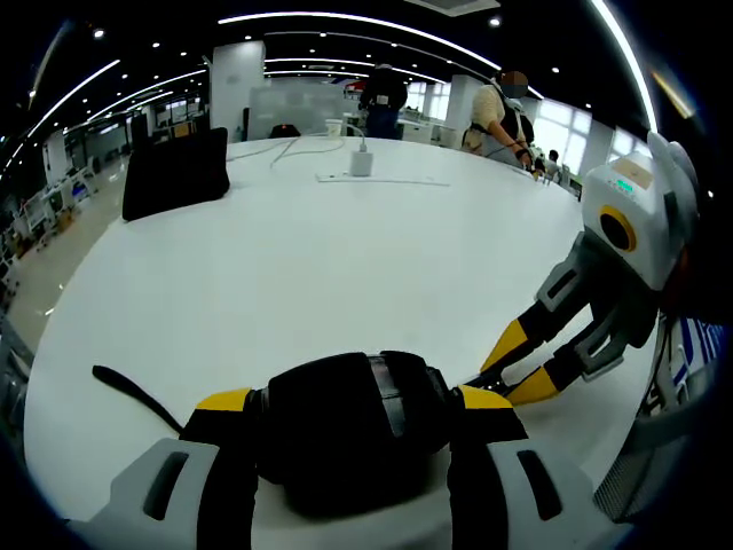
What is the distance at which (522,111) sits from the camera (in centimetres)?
99.7

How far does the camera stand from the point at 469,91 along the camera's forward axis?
4.091 metres

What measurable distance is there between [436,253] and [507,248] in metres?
0.144

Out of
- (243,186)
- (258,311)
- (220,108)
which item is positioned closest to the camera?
(258,311)

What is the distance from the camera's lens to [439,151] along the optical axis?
2.948ft

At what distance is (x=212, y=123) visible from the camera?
3.304 meters

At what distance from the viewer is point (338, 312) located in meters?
0.202

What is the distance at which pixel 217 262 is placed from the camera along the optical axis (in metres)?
0.229

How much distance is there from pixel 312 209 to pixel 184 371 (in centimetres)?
27.3

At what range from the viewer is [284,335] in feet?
0.580

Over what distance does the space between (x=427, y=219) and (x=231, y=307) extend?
29.9cm

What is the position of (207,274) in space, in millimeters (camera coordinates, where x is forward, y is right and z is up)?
(215, -158, 5)

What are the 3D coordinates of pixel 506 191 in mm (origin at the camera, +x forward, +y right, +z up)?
(597, 438, 261)

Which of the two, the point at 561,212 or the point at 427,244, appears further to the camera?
the point at 561,212

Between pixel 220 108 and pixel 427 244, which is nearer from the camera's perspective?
pixel 427 244

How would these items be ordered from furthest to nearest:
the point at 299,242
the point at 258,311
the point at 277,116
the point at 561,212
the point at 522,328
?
1. the point at 277,116
2. the point at 561,212
3. the point at 299,242
4. the point at 258,311
5. the point at 522,328

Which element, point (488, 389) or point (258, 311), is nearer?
point (488, 389)

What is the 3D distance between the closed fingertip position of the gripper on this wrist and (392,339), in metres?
0.077

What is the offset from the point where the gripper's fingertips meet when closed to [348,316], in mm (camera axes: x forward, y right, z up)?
(84, -14, 27)

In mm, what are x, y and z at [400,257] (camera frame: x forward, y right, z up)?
(274, 45, 25)

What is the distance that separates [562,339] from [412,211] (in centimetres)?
29.0

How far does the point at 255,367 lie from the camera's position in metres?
0.152

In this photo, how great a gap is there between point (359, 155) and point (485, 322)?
1.260ft

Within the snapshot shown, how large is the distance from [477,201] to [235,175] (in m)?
0.537

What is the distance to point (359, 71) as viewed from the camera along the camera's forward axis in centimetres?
433.5

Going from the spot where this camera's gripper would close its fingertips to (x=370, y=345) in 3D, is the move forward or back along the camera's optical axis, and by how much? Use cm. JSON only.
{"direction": "forward", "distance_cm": 6.5}

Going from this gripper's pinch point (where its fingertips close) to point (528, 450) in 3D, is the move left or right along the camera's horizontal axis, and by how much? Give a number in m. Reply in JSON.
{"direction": "right", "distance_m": 0.049}
